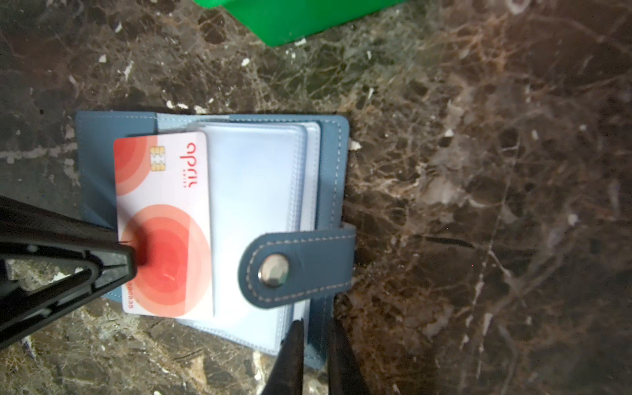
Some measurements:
Estimate the straight-line distance from the gripper tips to the card holder @ <314, 250>. Measure in cm.
Answer:
3.7 cm
